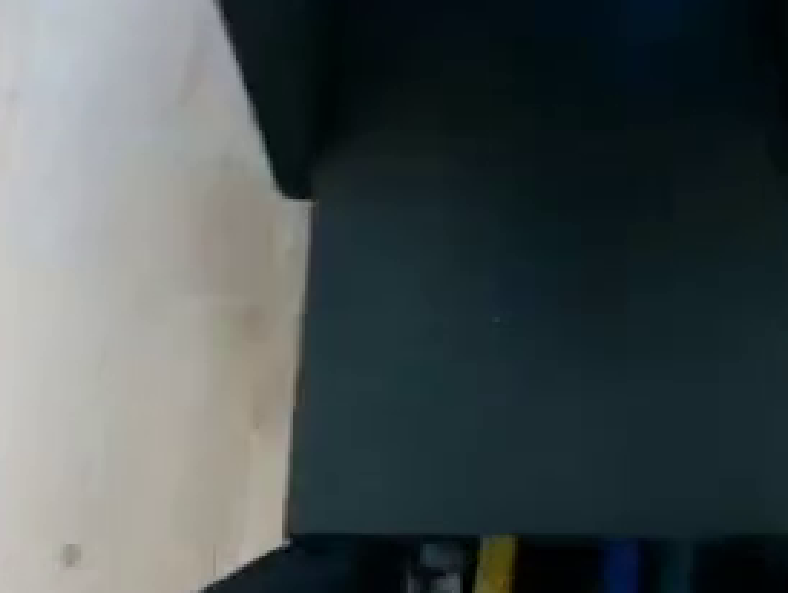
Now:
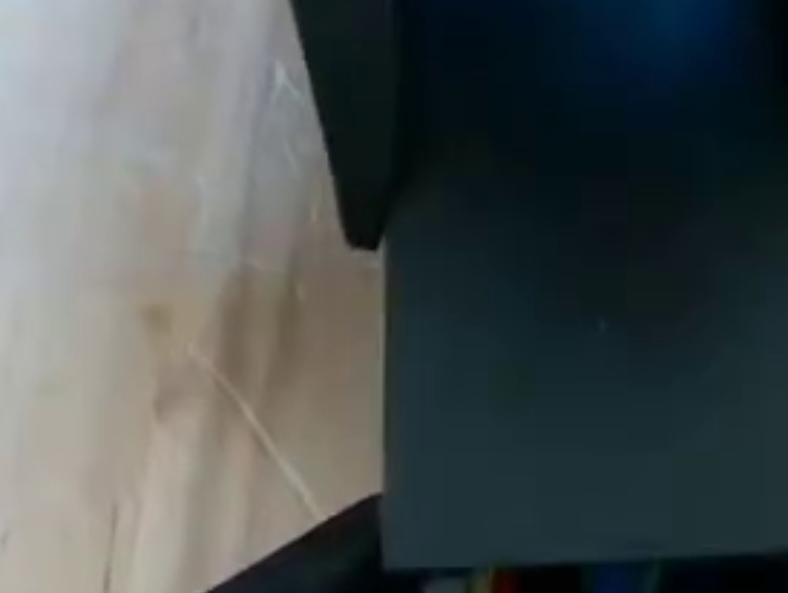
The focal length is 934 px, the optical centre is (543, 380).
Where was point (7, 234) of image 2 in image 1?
[103, 241]
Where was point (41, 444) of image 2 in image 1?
[148, 458]
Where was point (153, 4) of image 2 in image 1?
out of view
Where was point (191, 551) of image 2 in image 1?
hidden
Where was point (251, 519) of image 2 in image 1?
hidden
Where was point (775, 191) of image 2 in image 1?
moved
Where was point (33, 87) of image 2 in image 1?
[118, 80]
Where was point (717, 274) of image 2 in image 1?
moved
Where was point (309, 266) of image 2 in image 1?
hidden
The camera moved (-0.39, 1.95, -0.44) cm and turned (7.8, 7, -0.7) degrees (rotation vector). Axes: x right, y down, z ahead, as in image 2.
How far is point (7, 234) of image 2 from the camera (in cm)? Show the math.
In image 1: (103, 241)
Lens distortion: small
Without the rotation = (103, 241) rotated by (-7.8, -7, 0.7) degrees = (-38, 358)
Shift in y = 358 − 234 = 124 px
Pixels from centre = 358 − 380 = -22 px
Depth = (focal length × move down − pixels from centre × move ahead) / shift = (934 × 1.95 − (-22) × (-0.44)) / 124 = (1821.3 − 9.68) / 124 = 1811.62 / 124 = 14.6 cm
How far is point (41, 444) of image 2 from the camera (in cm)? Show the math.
In image 1: (148, 458)
Lens distortion: small
Without the rotation = (148, 458) rotated by (-7.8, -7, 0.7) degrees = (-7, 592)
Shift in y = 592 − 444 = 148 px
Pixels from centre = 592 − 380 = 212 px
Depth = (focal length × move down − pixels from centre × move ahead) / shift = (934 × 1.95 − 212 × (-0.44)) / 148 = (1821.3 − (-93.28)) / 148 = 1914.58 / 148 = 12.9 cm
